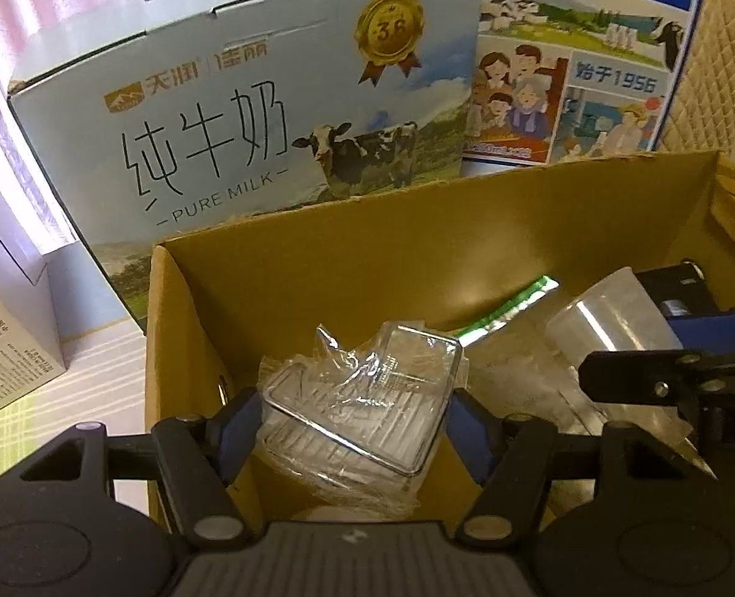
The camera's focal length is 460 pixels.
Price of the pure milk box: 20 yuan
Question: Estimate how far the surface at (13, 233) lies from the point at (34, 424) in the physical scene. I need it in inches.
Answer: 5.8 inches

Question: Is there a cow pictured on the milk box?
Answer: Yes, a black and white cow is pictured on the milk box.

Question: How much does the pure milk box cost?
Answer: The pure milk box costs 20 yuan.

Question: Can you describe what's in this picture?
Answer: A black gripper reaches into an open cardboard box holding clear plastic-wrapped items, with a pure milk carton box standing behind it.

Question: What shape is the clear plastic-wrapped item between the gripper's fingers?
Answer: Rectangular with rounded corners

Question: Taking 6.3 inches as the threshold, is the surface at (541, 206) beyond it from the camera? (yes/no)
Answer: yes

